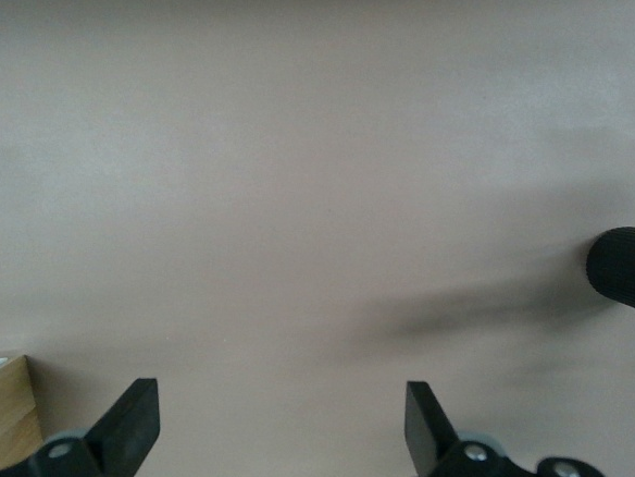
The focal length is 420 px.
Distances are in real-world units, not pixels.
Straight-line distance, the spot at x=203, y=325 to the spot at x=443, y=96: 426 mm.
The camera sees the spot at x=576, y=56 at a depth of 520 mm.
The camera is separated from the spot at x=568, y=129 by 532 mm.
